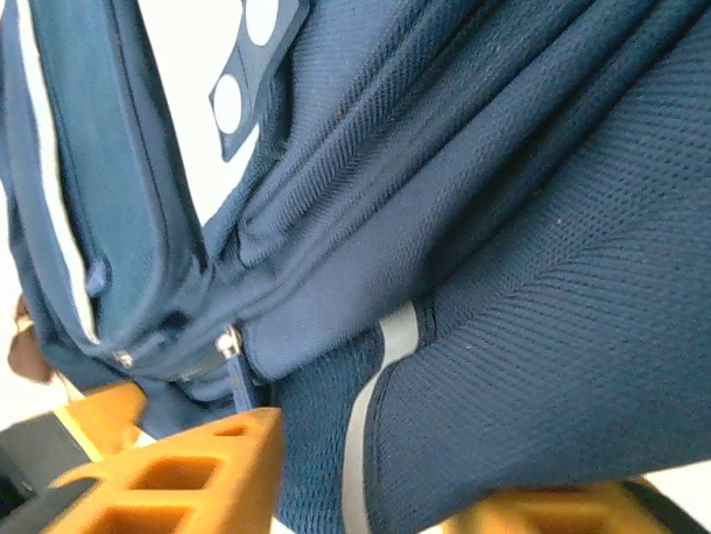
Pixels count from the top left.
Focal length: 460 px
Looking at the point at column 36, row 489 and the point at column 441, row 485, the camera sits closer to the point at column 441, row 485.
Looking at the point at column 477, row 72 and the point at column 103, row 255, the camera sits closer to the point at column 477, row 72.
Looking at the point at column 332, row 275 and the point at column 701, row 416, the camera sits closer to the point at column 701, row 416.
